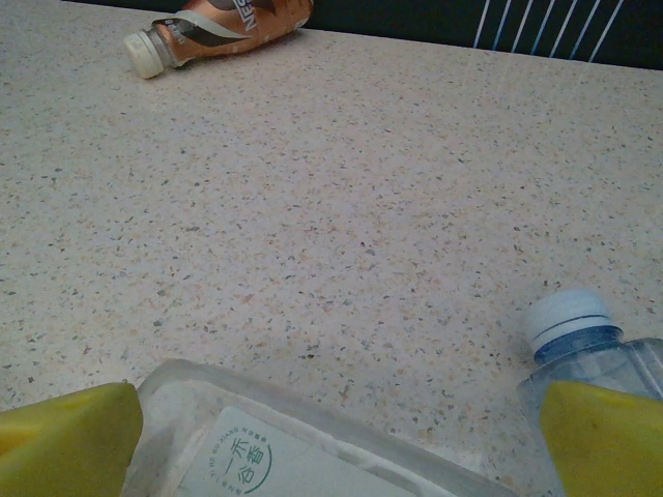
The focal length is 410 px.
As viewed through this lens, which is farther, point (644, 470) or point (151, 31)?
point (151, 31)

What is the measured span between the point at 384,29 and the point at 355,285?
31.2 centimetres

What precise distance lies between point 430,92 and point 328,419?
11.66 inches

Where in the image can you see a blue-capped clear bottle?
[580, 343]

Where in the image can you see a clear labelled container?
(269, 456)

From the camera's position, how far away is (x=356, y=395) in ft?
0.568

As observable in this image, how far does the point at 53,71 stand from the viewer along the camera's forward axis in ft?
1.104

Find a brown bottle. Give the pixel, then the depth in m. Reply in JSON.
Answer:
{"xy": [224, 26], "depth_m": 0.330}

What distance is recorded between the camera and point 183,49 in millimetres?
327

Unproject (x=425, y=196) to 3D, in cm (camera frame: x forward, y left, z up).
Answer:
(25.4, -5.8, 3.5)

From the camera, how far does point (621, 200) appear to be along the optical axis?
259 mm

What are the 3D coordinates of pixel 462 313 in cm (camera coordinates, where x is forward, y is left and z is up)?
(20.1, -6.4, -3.0)

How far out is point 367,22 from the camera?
0.401 metres

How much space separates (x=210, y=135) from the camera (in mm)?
288

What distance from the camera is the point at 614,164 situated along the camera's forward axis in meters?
0.283

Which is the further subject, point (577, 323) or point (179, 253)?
point (179, 253)

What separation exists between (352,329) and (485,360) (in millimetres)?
62

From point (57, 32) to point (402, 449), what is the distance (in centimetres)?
47.3

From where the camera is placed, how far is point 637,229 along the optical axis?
0.242 metres

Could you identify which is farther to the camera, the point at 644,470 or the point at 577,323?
the point at 577,323
